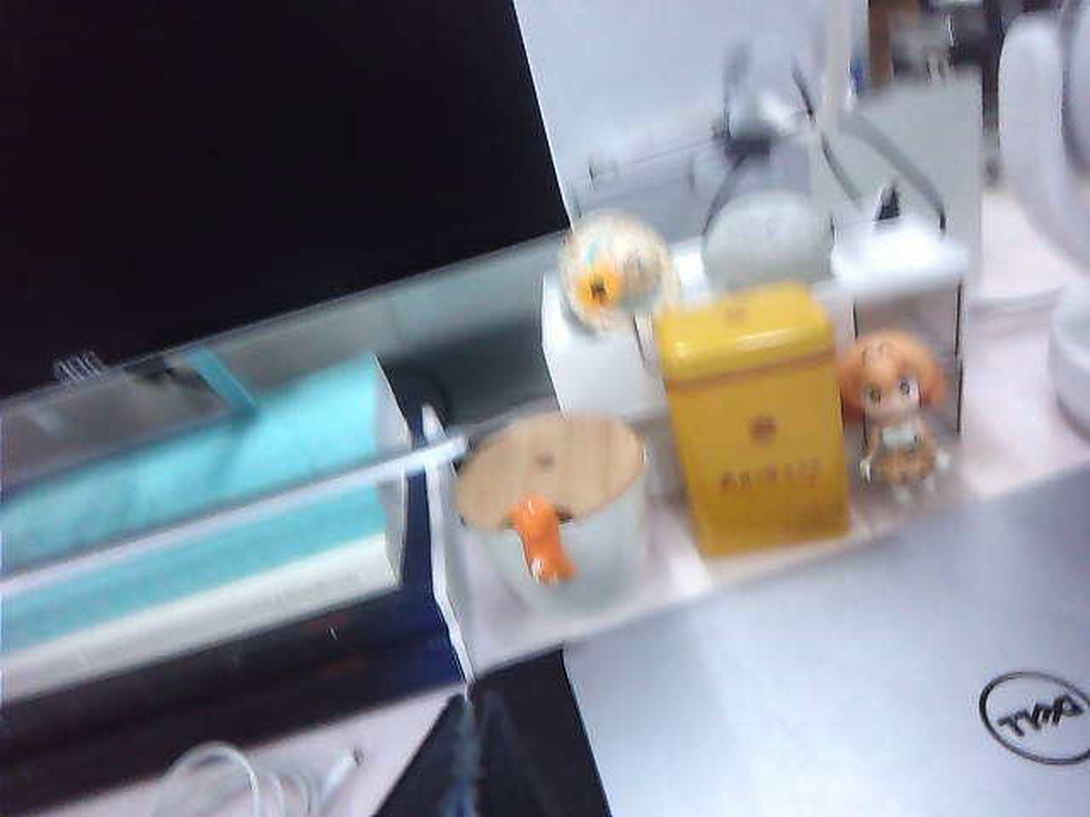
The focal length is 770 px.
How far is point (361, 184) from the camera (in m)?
0.395
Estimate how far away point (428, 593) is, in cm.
40.2
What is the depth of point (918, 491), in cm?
44.0
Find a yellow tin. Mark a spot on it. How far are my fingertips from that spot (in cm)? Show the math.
Where the fingertips would meet: pixel (482, 707), depth: about 9.6 cm
Yellow tin: pixel (746, 358), depth: about 38.1 cm
Forward = object depth - fingertip depth = 38.1 - 9.6 = 28.5 cm
Right of the fingertips: about 10.3 cm
Down from the fingertips: about -6.1 cm
Distance = sqrt(forward^2 + right^2 + down^2) = sqrt(28.5^2 + 10.3^2 + (-6.1)^2) = 30.9 cm
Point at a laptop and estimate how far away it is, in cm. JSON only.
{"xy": [898, 676], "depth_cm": 33.3}
